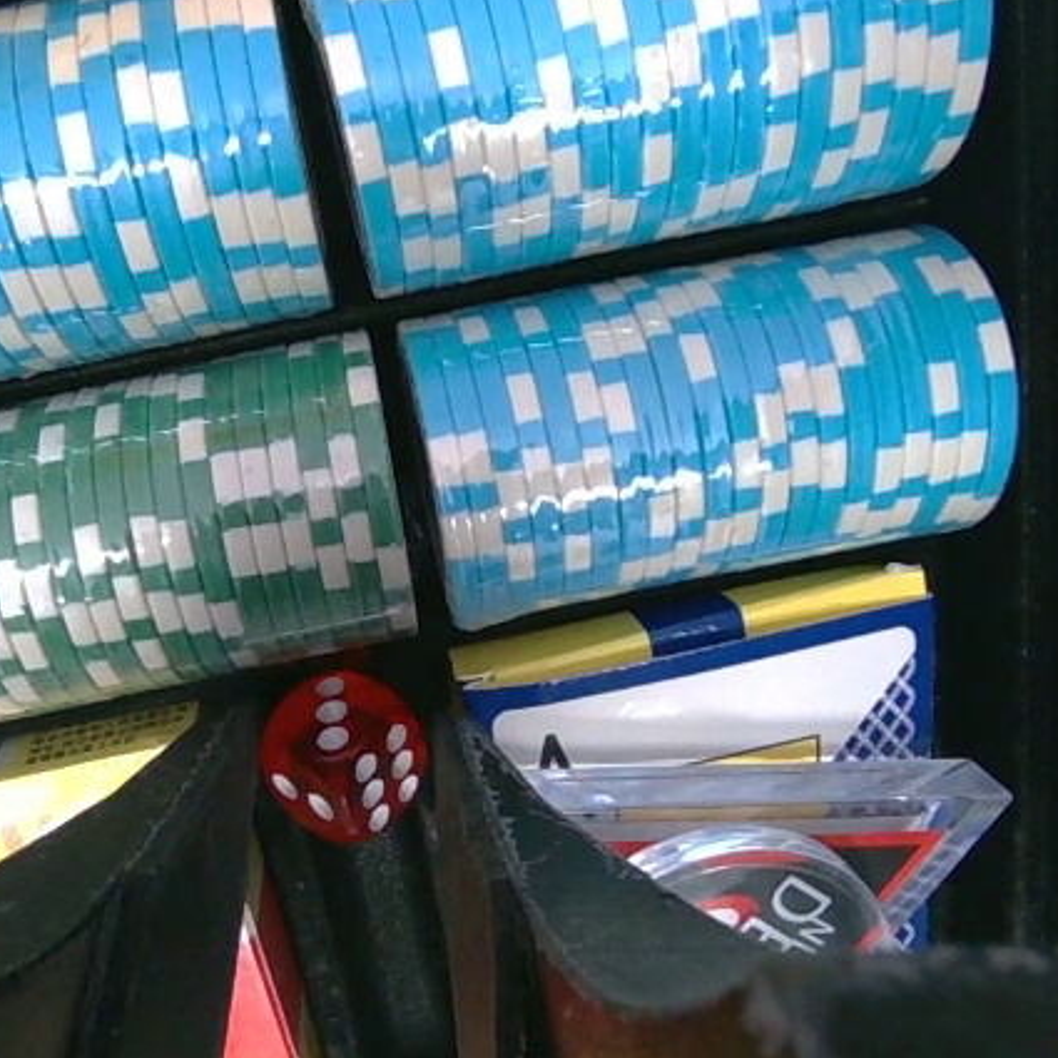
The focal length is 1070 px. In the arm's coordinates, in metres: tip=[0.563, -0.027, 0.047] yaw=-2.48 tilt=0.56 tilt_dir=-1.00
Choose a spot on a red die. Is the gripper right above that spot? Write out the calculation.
Red die: pixel (342, 760)
Spot straight below the gripper: (342, 727)
Offset right in the picture ≈ 0.000 m
Offset up in the picture ≈ -0.004 m
Picture right, in the arm's axes = (cos(yaw), sin(yaw)) = (cos(-2.48), sin(-2.48)) = (-0.789, -0.614)
Picture up, in the arm's axes = (-sin(yaw), cos(yaw)) = (0.614, -0.789)
Move = offset right × picture right + offset up × picture up = 0.000 × (-0.789, -0.614) + (-0.004) × (0.614, -0.789) = (-0.002, 0.003) m
New position = tip + move = (0.563, -0.027) + (-0.002, 0.003) = (0.561, -0.024) m
Distance to move = √((-0.002)² + 0.003²) = 0.004 m
Lined up (within 0.02 m)? 0.004 < 0.02, so yes
